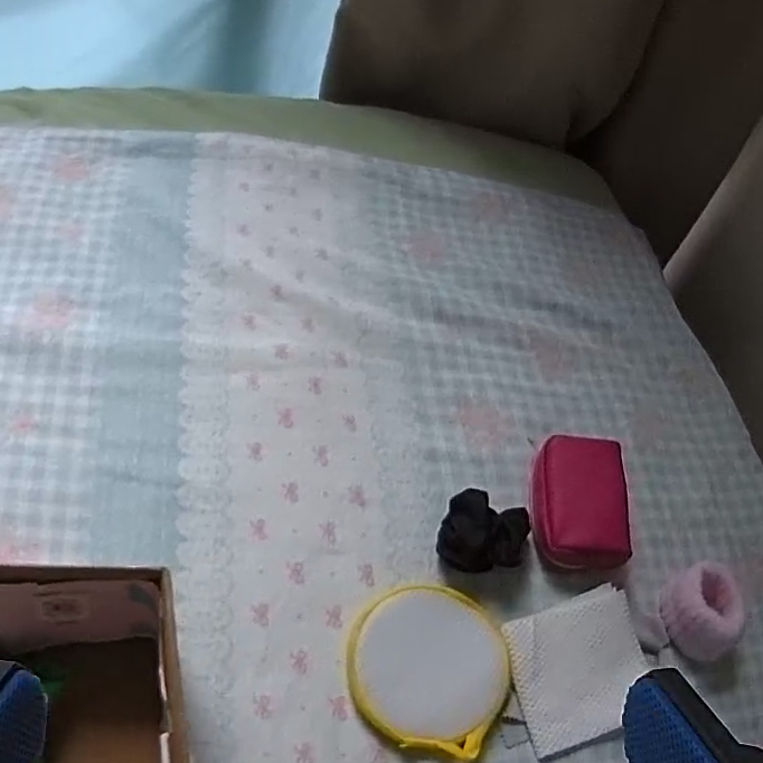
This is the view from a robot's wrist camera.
Operator: Not the pixel distance, the real one: how far is the white cloth near [573, 675] from the pink scrunchie near [704, 613]? Measure in centimeters.
Robot: Approximately 11.1 cm
Operator: need width of the black scrunchie near [480, 531]
Measure in centimeters.
Robot: Approximately 6.3 cm
Operator: Kindly provide the distance between the magenta pouch near [578, 501] and the checked blue-and-pink cover near [2, 350]. Measure in centimeters.
Robot: Approximately 45.9 cm
Operator: What is the depth value of the checked blue-and-pink cover near [2, 350]? Measure in centimeters.
Robot: Approximately 49.7 cm
